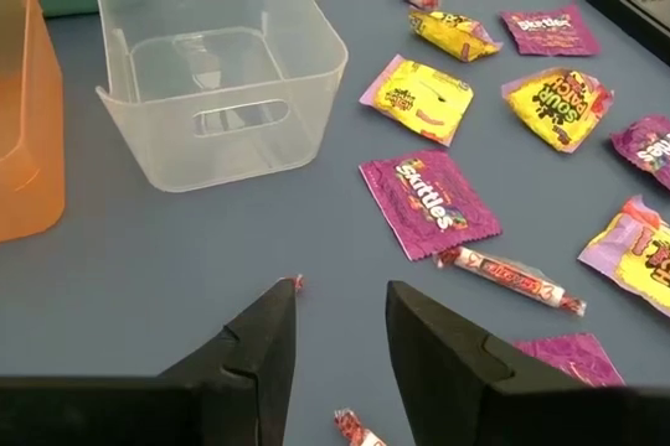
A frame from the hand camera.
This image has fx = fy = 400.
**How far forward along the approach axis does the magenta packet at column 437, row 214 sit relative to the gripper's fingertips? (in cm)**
16.0

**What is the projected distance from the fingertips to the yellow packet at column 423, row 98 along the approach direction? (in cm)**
24.6

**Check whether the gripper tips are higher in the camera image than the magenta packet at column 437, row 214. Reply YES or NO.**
NO

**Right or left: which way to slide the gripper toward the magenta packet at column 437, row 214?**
right

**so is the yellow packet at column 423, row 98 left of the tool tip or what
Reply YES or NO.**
NO

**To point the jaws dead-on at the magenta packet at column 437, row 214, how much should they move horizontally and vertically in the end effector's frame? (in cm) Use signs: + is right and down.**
7.7, 3.2

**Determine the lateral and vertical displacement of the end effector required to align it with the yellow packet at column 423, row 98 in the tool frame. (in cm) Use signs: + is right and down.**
8.4, -3.8

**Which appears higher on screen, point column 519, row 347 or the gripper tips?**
the gripper tips

